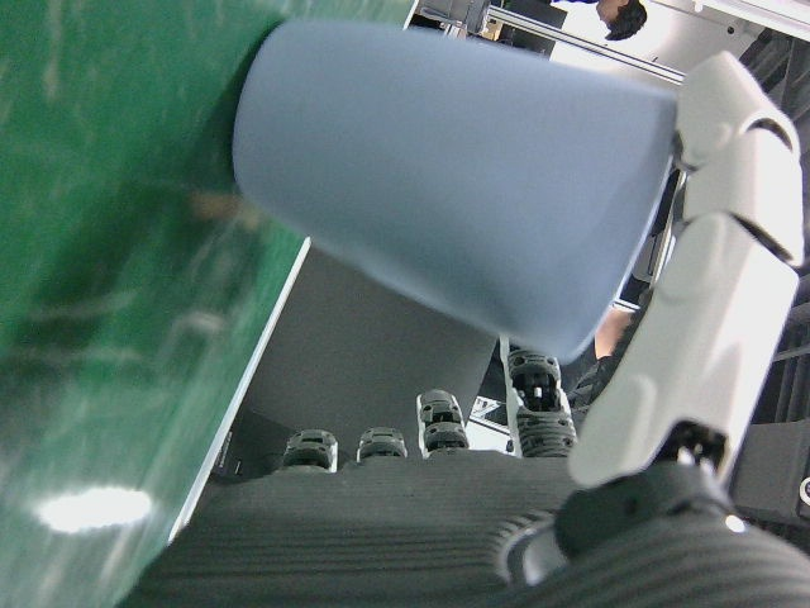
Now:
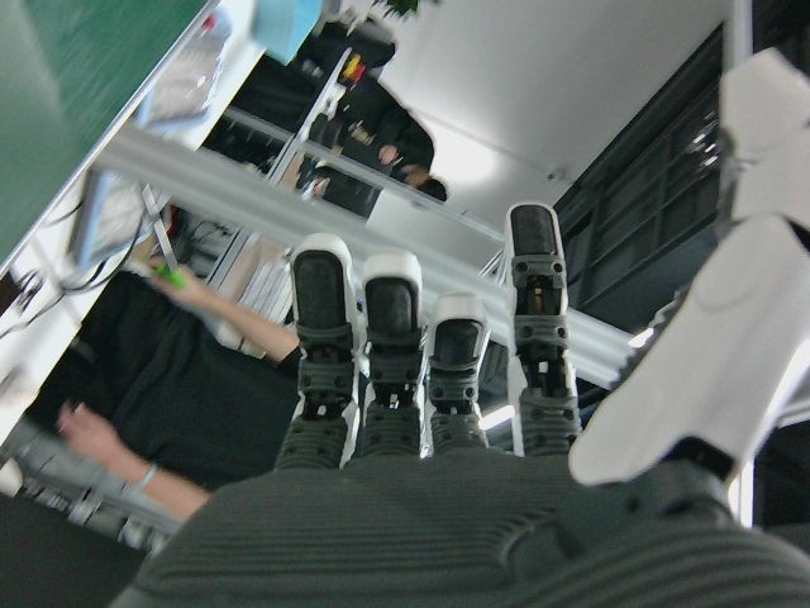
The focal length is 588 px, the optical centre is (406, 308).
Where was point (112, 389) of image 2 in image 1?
hidden
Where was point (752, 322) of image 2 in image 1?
moved
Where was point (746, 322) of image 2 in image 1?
moved
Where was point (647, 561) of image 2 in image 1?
on the gripper
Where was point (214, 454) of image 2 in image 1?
hidden
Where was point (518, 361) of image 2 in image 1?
moved
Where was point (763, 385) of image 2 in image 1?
moved
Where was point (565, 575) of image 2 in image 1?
on the gripper
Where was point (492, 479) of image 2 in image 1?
on the gripper
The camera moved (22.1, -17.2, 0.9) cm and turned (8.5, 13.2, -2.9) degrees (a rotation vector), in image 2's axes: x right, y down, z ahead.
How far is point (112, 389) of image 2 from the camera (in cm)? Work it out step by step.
Match in image 1: hidden, so can't triangulate
Estimated depth ~ 128.3 cm
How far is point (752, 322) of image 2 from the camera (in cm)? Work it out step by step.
Match in image 1: it moved, so can't triangulate
Estimated depth ~ 8.8 cm
